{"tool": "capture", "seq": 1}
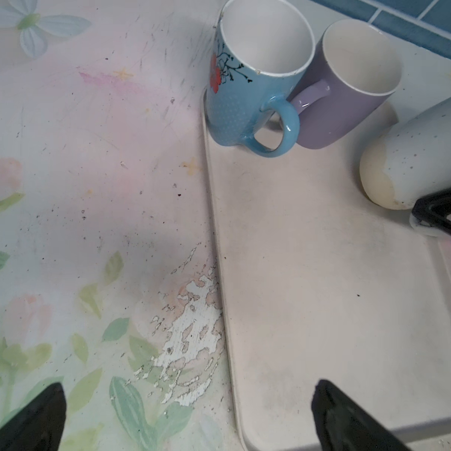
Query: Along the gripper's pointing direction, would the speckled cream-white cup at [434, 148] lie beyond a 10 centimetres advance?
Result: Yes
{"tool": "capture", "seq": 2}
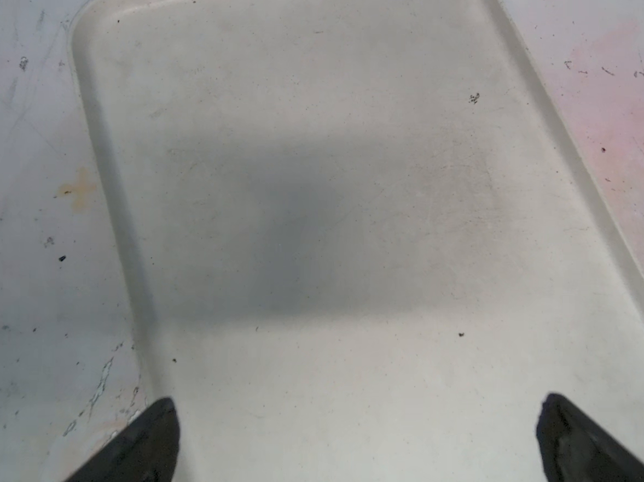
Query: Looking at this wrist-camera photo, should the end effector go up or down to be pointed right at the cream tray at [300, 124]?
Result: Camera frame says up.
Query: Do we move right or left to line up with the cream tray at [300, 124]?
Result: Confirmed: left.
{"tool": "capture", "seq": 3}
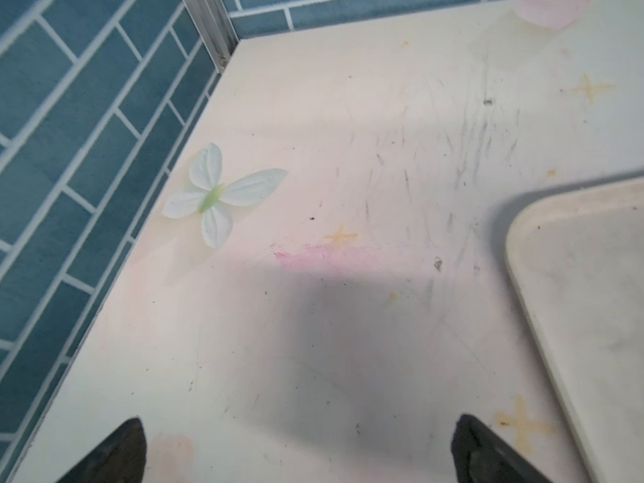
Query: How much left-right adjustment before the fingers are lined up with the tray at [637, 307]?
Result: Something like 16.9 centimetres to the right.
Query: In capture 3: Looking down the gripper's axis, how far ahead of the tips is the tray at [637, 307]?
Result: Approx. 6.3 centimetres.
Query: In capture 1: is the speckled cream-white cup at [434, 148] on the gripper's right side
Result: Yes
